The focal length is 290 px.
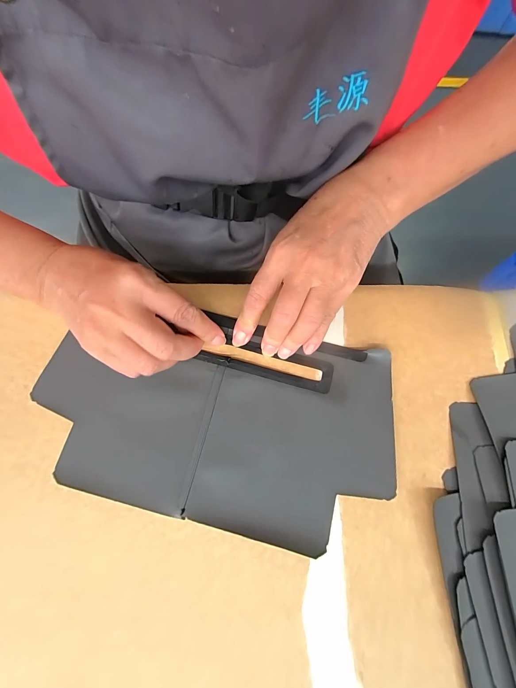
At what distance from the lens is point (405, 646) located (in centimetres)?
20.3

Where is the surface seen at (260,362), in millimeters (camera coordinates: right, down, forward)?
(3, 16, 261)

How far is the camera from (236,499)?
0.232 meters

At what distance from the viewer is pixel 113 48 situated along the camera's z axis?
138 millimetres

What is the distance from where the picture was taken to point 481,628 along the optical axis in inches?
8.05

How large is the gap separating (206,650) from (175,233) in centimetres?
32.6

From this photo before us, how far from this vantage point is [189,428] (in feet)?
0.798

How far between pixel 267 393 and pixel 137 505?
134 millimetres

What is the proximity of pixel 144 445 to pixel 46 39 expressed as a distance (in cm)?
24.7

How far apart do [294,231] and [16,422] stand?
0.879 ft

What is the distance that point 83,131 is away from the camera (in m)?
0.172

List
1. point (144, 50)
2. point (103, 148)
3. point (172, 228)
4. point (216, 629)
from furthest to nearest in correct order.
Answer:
point (172, 228) → point (216, 629) → point (103, 148) → point (144, 50)

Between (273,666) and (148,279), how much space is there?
279 mm

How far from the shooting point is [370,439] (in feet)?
0.784

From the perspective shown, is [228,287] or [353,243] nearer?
[353,243]

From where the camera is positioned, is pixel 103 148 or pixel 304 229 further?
pixel 304 229

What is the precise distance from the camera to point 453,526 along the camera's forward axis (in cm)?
22.6

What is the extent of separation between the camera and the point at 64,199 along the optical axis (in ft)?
4.997

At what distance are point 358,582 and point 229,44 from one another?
12.86 inches

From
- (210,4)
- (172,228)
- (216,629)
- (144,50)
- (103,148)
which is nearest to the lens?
(210,4)

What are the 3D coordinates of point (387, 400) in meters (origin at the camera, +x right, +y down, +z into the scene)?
(0.109, 0.048, 0.249)

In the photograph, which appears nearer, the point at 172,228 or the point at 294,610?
the point at 294,610

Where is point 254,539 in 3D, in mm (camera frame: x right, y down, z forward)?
(-3, 150, 225)
